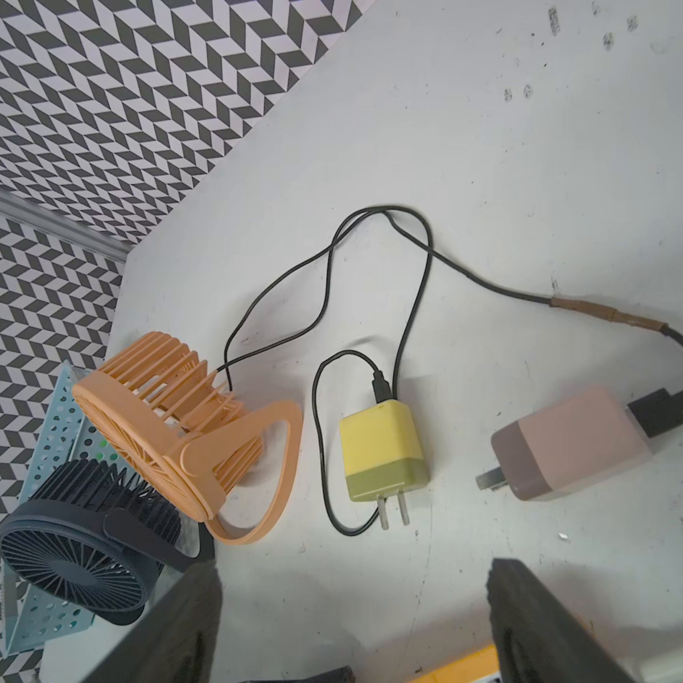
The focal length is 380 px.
What is the current distance between the fingertips and the yellow-and-green block charger plug near (383, 449)?
Answer: 4.2 in
left/right + up/down from the tool axis to the pink-brown block charger plug near (576, 449)
Answer: 3.3 in right; 0.0 in up
Distance the end effector must still advance to come level with the pink-brown block charger plug near (576, 449)?
Answer: 1.8 in
